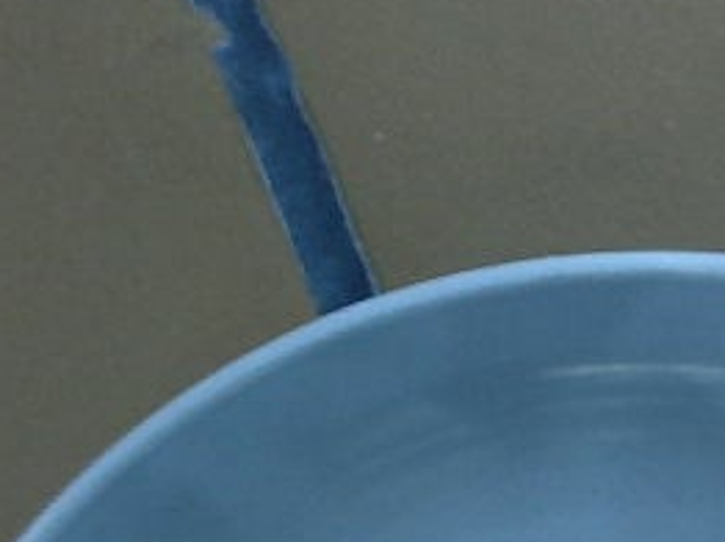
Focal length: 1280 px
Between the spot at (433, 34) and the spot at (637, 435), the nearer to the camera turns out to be the spot at (637, 435).
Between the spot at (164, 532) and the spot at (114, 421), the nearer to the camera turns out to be the spot at (164, 532).
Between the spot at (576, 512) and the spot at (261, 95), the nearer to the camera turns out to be the spot at (576, 512).
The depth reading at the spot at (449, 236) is 17.6 cm.
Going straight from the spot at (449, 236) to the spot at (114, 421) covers 5.5 cm.
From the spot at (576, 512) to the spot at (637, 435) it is 1.3 cm.
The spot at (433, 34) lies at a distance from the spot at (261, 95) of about 2.6 cm.
